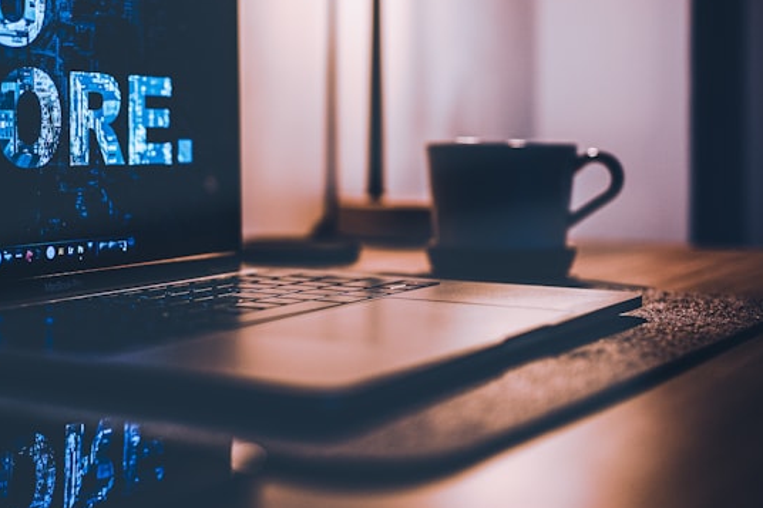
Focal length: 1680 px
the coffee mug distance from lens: 96.6 cm
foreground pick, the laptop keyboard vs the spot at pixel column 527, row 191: the laptop keyboard
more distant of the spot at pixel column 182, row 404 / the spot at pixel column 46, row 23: the spot at pixel column 46, row 23
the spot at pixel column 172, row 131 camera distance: 85.4 cm
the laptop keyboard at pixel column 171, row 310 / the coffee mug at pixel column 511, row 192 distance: 33.7 cm
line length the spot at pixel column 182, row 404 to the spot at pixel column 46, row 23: 25.2 cm
